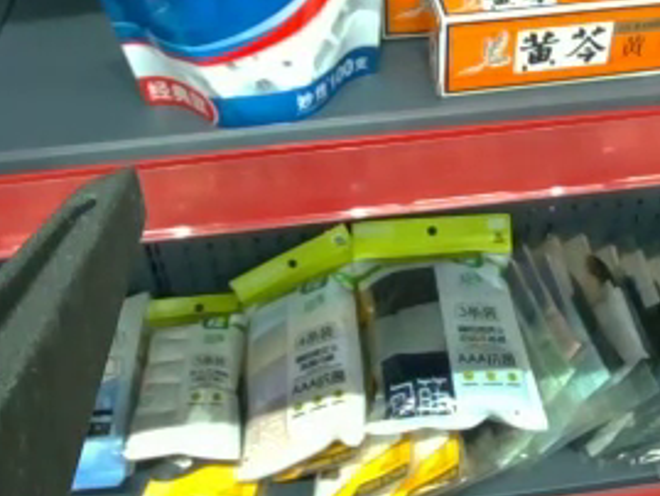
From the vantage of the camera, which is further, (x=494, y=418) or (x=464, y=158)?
(x=494, y=418)

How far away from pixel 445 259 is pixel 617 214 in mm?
220

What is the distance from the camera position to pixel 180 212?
39.6cm

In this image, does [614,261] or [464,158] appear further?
[614,261]

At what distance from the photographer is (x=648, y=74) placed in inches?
15.79

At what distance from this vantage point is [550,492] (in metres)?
0.659

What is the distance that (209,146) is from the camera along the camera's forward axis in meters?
0.391

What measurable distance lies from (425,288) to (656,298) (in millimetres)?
231

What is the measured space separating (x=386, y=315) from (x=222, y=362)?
6.51 inches

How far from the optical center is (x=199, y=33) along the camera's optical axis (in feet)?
1.197

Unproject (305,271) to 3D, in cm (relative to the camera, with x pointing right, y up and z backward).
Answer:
(-2.4, -2.2, -77.6)

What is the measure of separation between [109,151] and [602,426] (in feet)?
1.599

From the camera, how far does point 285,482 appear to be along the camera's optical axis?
0.710m

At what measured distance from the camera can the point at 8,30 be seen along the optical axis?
496 mm

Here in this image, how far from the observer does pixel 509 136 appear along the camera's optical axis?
0.386 meters

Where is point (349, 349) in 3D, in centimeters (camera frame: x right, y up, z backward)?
(1.6, -8.9, -70.5)

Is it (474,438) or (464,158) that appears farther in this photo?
(474,438)

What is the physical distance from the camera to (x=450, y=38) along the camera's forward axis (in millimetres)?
378

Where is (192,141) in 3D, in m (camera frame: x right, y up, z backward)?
(-0.066, 0.051, -0.393)

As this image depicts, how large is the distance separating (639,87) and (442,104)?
0.325ft

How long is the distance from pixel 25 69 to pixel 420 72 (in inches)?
8.73
